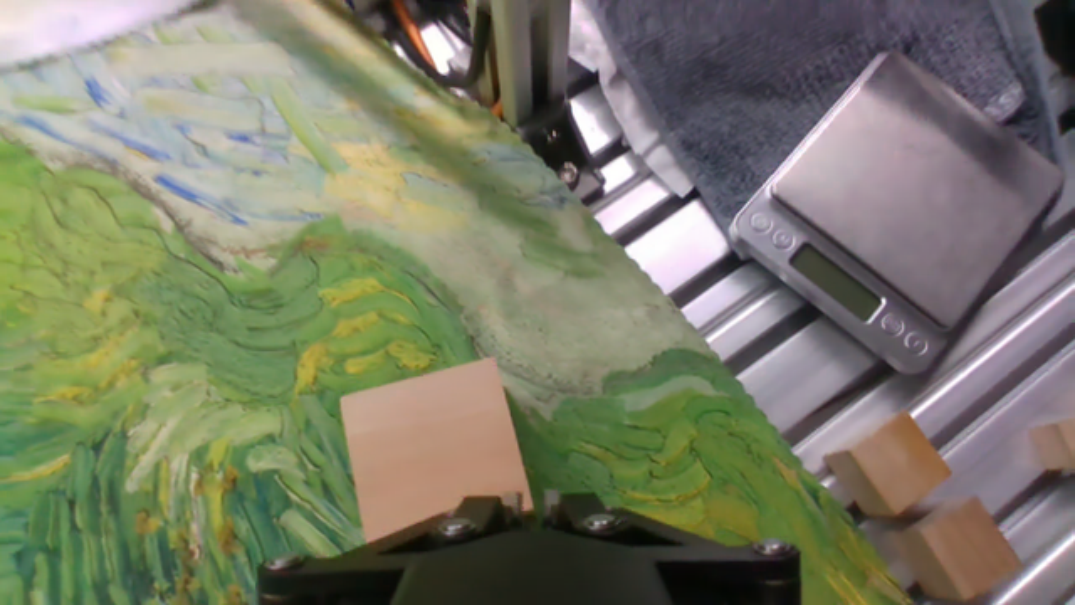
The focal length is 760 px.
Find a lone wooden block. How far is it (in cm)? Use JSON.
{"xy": [435, 446], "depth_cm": 27.9}
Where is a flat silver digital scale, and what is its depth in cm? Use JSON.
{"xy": [889, 200], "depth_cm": 35.0}
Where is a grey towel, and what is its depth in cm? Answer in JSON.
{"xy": [738, 84], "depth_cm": 37.4}
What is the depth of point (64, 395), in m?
0.338
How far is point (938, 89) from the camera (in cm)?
36.5
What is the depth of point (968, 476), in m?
0.338
